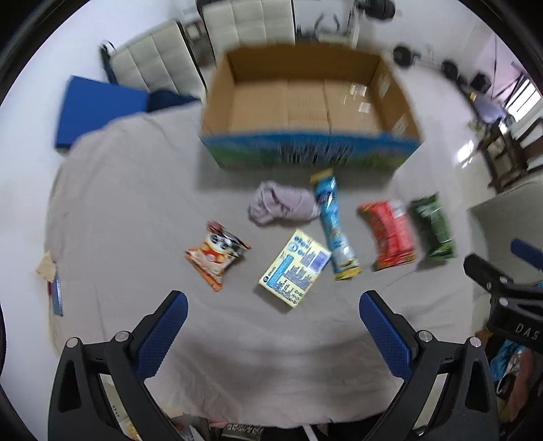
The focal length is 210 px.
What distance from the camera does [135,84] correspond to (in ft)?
1.94

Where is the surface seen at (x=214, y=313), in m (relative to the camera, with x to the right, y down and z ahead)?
(-0.089, 0.125, 0.281)

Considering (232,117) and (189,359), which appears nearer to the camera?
(189,359)

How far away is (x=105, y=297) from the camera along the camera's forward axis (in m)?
0.26

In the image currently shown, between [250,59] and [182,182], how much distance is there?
0.880 feet

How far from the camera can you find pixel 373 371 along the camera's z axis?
0.24 metres

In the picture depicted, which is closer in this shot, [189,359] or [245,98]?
[189,359]

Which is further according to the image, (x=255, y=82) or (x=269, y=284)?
(x=255, y=82)

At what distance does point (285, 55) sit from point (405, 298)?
46.7 cm

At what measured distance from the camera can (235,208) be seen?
0.961ft

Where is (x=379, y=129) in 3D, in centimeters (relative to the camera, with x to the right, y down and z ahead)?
(18.5, -17.5, 30.4)

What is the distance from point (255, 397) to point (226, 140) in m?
0.37

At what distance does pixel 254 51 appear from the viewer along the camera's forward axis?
0.915 feet

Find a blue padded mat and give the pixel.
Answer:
(98, 112)

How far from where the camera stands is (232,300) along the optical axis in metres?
0.28

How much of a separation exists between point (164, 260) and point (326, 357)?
287 mm

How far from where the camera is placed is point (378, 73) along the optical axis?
28.9 centimetres

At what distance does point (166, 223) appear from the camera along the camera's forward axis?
29.3 centimetres
